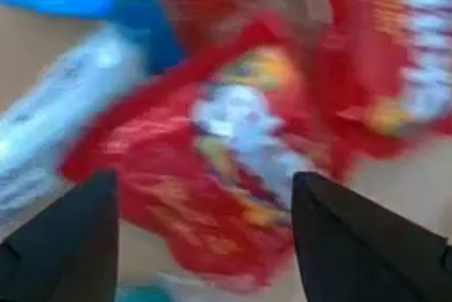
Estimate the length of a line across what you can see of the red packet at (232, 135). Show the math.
Physical size ≈ 5.7 cm
Edge pixels: (157, 234), (291, 59)
Size in the image = √((291 - 157)² + (234 - 59)²) = 220 px
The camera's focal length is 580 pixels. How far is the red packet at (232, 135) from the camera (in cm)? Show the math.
Distance = focal length · physical size / size in the image = 580 · 5.7 / 220 = 15.0 cm
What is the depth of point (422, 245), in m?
0.075
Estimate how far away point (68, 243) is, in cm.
7.5
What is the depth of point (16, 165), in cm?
14.1
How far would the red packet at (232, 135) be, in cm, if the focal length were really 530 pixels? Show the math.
Distance = focal length · physical size / size in the image = 530 · 5.7 / 220 = 13.7 cm
